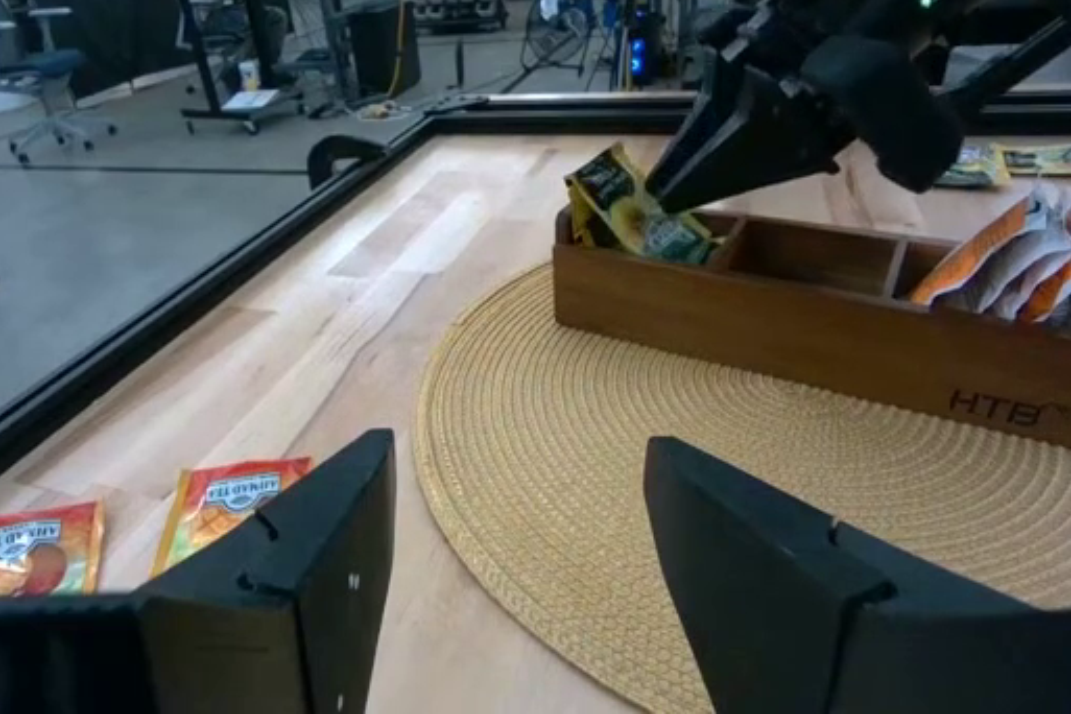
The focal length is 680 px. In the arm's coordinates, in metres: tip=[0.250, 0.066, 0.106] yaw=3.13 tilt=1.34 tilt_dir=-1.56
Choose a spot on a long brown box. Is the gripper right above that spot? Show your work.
Long brown box: pixel (838, 320)
Where the gripper would land: below the picture
Offset right in the picture ≈ 0.143 m
Offset up in the picture ≈ 0.174 m
Picture right, in the arm's axes = (cos(yaw), sin(yaw)) = (cos(3.13), sin(3.13)) = (-1.000, 0.012)
Picture up, in the arm's axes = (-sin(yaw), cos(yaw)) = (-0.012, -1.000)
Move = offset right · picture right + offset up · picture up = 0.143 · (-1.000, 0.012) + 0.174 · (-0.012, -1.000) = (-0.145, -0.172) m
New position = tip + move = (0.250, 0.066) + (-0.145, -0.172) = (0.105, -0.106) m
Distance to move = √((-0.145)² + (-0.172)²) = 0.225 m
Lined up (within 0.02 m)? 0.225 ≥ 0.02, so no
